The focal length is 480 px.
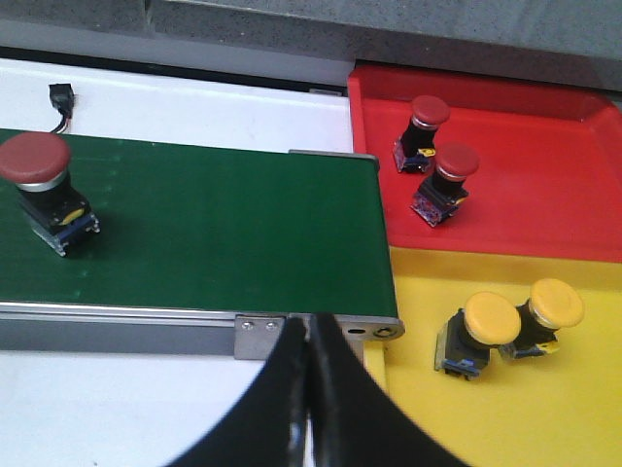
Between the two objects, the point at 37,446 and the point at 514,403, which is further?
the point at 514,403

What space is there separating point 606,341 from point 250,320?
30.7 centimetres

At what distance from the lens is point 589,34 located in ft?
1.76

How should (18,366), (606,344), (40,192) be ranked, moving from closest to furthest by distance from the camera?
(40,192)
(18,366)
(606,344)

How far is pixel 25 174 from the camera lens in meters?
0.27

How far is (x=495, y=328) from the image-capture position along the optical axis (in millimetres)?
315

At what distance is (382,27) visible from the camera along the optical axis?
494mm

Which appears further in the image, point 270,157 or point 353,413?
point 270,157

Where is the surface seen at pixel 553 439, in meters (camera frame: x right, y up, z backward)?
(0.178, -0.158, -0.351)

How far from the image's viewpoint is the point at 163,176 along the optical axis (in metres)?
0.37

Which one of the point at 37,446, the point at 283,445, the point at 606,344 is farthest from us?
the point at 606,344

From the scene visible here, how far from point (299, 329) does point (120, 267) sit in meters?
0.24

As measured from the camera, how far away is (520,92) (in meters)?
0.56

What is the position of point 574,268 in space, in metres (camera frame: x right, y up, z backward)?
(0.234, -0.040, -0.424)

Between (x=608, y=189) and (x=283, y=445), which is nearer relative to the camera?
(x=283, y=445)

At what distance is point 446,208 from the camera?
17.07 inches

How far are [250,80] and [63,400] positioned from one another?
0.38 metres

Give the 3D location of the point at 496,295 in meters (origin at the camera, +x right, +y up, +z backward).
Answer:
(0.129, -0.050, -0.331)

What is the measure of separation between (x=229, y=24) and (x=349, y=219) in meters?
0.26

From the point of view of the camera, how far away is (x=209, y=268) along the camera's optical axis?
0.33 metres

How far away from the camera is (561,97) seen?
0.56 m

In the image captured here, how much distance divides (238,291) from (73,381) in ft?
0.45

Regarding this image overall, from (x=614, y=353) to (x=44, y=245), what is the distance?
0.45m
